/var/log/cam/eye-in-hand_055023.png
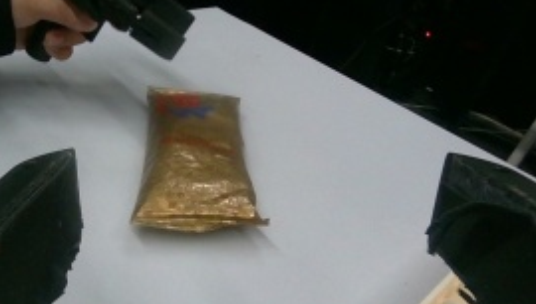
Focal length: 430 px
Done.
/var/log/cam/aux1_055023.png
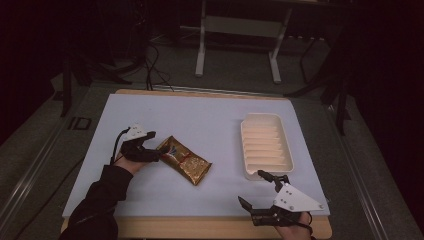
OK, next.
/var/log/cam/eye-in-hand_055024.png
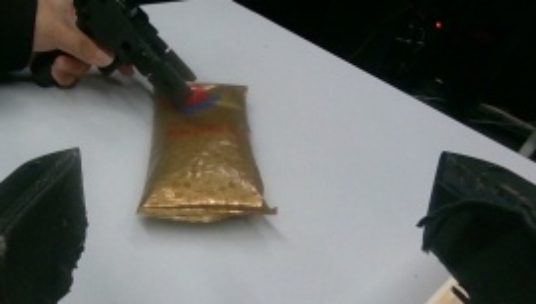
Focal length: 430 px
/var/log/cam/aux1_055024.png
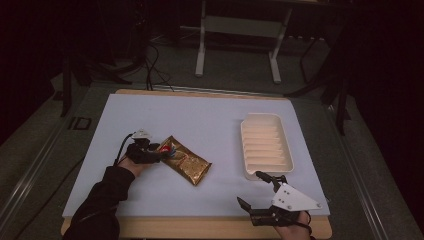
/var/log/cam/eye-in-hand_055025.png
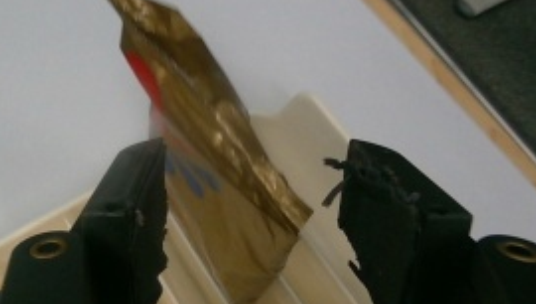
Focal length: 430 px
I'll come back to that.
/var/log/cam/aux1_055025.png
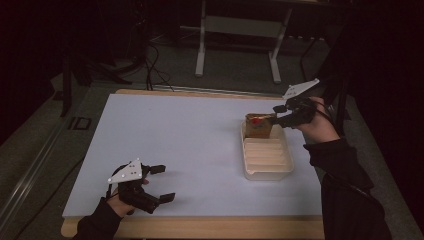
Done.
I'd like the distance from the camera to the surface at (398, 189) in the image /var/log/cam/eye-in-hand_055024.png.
Maybe 40.1 cm.
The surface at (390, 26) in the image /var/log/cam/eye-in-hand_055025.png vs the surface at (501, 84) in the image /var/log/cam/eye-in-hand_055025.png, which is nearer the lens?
The surface at (390, 26) in the image /var/log/cam/eye-in-hand_055025.png, it seems.
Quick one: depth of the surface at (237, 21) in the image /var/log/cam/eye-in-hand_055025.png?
About 35.7 cm.
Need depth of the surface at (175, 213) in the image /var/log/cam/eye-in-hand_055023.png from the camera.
Approximately 29.5 cm.
